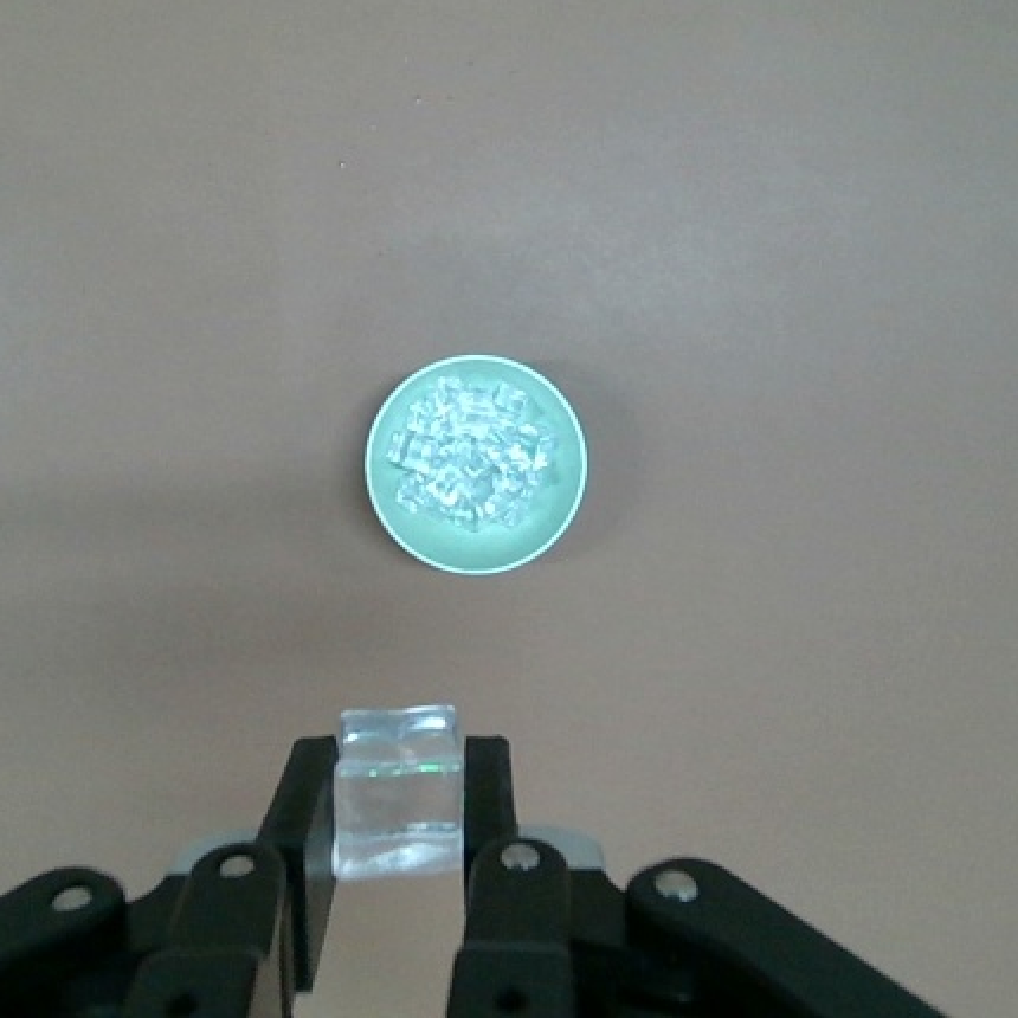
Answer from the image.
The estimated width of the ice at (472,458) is 10 cm.
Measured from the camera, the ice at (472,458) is 58 cm away.
